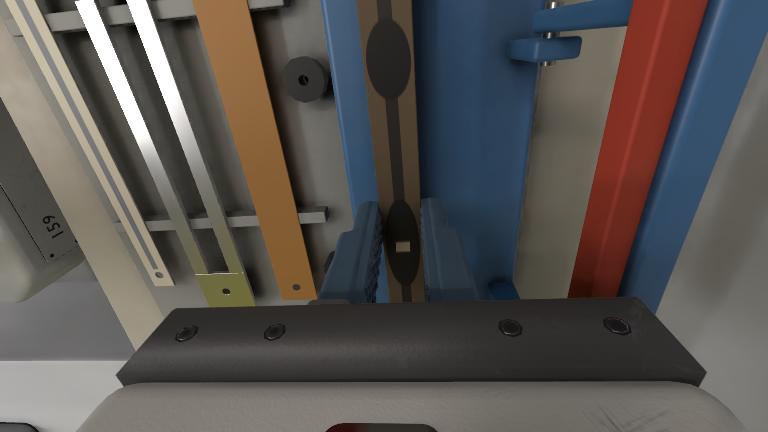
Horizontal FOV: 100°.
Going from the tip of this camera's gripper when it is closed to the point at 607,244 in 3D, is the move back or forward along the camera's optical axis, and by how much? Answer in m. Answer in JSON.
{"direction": "back", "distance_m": 0.068}

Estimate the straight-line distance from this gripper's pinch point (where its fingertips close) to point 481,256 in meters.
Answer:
0.088

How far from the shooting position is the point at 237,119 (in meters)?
0.229

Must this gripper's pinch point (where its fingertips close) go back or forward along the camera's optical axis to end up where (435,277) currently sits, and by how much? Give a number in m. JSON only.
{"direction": "back", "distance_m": 0.059}

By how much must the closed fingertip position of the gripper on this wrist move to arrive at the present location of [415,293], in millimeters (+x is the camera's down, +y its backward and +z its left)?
(42, -16, -9)

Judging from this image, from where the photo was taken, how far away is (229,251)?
0.280 meters

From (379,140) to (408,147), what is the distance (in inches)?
0.51

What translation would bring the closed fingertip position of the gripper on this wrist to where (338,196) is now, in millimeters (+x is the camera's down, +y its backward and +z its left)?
(-17, -103, 46)

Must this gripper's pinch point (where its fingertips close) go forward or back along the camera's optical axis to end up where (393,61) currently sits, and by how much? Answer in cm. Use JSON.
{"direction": "back", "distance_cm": 3.8}

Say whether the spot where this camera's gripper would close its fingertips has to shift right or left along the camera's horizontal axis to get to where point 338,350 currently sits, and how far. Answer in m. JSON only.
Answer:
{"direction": "left", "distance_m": 0.018}

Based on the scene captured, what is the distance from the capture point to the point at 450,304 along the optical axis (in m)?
0.075

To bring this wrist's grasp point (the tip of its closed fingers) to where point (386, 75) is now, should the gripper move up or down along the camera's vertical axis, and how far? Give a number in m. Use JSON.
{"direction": "up", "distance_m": 0.056}

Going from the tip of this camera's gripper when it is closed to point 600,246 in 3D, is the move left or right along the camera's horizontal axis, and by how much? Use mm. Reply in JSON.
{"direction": "right", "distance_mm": 55}

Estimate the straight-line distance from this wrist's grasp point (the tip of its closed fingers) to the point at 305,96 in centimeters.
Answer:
11.3

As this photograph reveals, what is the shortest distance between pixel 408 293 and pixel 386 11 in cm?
13.2

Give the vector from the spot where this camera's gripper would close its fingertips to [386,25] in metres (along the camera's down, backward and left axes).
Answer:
(-0.071, 0.043, 0.008)

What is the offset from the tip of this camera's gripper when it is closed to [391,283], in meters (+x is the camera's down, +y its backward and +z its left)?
(0.036, -0.014, 0.005)

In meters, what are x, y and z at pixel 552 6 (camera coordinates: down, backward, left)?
(-0.080, -0.125, -0.064)

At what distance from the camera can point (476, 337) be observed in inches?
2.59
